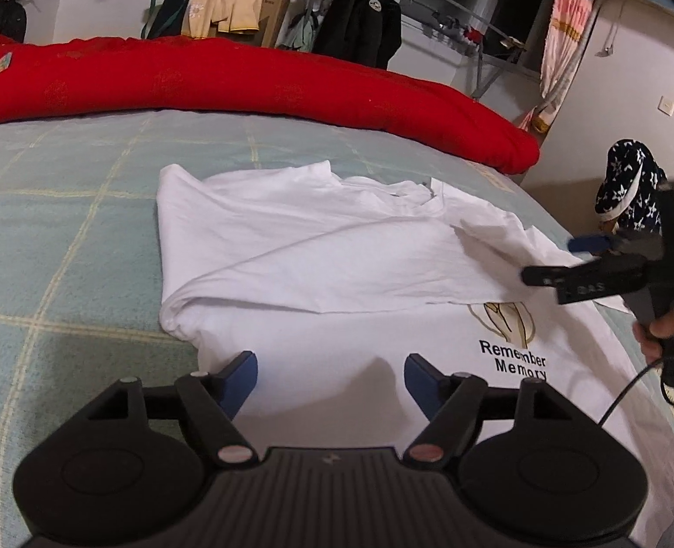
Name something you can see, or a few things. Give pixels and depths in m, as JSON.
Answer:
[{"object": "red quilt", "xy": [246, 83], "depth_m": 0.449}, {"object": "pale green checked bedsheet", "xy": [73, 231], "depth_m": 0.181}, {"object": "white T-shirt", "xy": [316, 249], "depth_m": 0.231}]

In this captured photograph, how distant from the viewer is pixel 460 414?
0.07 metres

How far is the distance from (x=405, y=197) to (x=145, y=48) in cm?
51.5

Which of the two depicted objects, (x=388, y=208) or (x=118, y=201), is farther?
(x=388, y=208)

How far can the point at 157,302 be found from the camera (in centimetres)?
16.5

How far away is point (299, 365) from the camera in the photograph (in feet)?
0.52

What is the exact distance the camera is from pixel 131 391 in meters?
0.08

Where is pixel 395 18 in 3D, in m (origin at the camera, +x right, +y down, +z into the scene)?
(0.358, -1.544, 1.505)

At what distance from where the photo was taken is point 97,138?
30.8cm

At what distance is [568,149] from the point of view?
4.668 ft

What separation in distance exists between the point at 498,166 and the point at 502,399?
2.887 feet

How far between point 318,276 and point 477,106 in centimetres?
82.3

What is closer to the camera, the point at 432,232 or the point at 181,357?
the point at 181,357

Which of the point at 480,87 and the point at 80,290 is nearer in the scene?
the point at 80,290

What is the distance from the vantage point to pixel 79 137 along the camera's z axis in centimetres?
30.0

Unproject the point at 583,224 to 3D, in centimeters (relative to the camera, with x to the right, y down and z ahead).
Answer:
(131.8, -27.6, 137.1)

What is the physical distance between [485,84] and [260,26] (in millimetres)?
1674

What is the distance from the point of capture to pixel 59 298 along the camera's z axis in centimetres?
13.7
